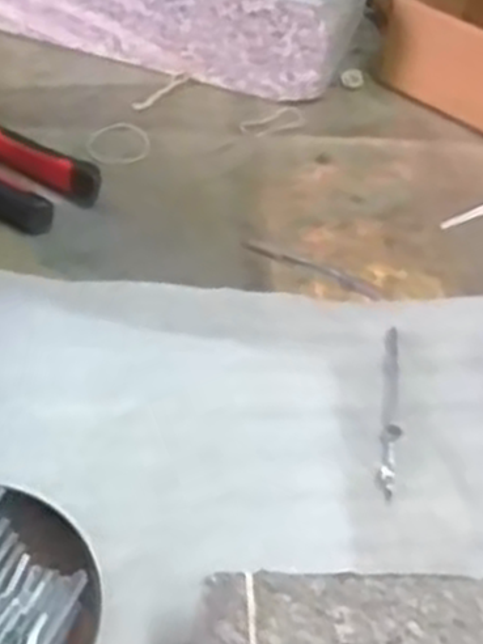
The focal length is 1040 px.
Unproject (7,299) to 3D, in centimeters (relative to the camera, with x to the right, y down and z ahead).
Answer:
(-11.4, -1.1, 50.2)

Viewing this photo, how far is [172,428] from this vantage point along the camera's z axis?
1.644 ft

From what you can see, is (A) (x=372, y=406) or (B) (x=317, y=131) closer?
(A) (x=372, y=406)

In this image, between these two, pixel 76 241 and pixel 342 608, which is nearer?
pixel 342 608

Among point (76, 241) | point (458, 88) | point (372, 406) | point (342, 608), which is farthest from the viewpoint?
point (458, 88)

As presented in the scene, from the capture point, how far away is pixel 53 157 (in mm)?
620

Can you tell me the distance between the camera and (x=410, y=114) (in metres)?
0.710

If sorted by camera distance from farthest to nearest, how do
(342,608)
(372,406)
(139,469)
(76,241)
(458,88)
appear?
(458,88) > (76,241) > (372,406) > (139,469) > (342,608)

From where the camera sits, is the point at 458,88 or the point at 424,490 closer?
the point at 424,490

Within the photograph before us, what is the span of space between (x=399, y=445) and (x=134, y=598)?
15.4 centimetres

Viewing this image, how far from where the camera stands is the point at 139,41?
0.714 meters

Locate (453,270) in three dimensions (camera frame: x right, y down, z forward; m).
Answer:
(0.123, -0.030, 0.615)

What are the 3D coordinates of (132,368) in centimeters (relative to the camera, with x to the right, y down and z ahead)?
(-5.4, 2.3, 51.6)

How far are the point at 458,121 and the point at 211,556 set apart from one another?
0.373 m

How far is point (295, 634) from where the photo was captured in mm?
382

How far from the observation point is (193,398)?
0.515 m

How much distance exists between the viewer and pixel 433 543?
48.2cm

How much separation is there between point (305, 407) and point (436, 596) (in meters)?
0.146

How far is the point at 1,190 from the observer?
0.605m

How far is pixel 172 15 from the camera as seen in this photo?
2.269ft

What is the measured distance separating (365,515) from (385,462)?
3.3 cm

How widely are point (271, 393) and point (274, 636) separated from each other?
6.55 inches

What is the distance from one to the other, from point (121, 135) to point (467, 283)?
0.240 meters
